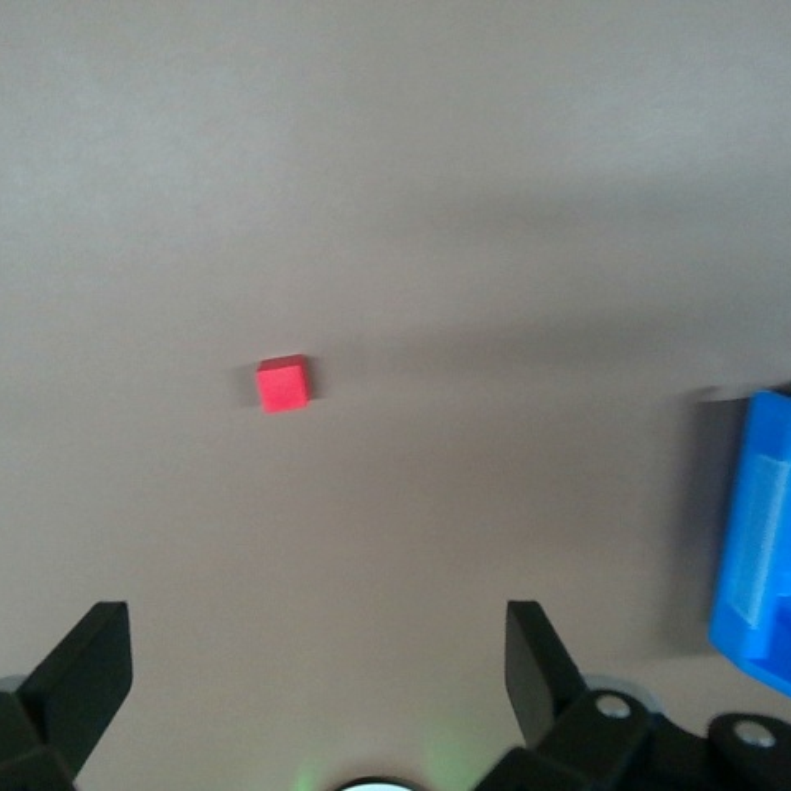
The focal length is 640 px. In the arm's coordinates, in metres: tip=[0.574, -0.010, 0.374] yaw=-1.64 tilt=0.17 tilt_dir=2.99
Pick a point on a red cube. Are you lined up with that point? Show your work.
Red cube: pixel (282, 374)
Where the gripper would land: (352, 363)
Gap right in the image ≈ -0.054 m
Gap up in the image ≈ -0.002 m
Image right, in the arm's axes = (cos(yaw), sin(yaw)) = (cos(-1.64), sin(-1.64)) = (-0.069, -0.998)
Image up, in the arm's axes = (-sin(yaw), cos(yaw)) = (0.998, -0.069)
Move = gap right × image right + gap up × image up = -0.054 × (-0.069, -0.998) + (-0.002) × (0.998, -0.069) = (0.002, 0.054) m
New position = tip + move = (0.574, -0.010) + (0.002, 0.054) = (0.576, 0.044) m
Length of the move = √(0.002² + 0.054²) = 0.054 m
Lined up (within 0.02 m)? 0.054 ≥ 0.02, so no
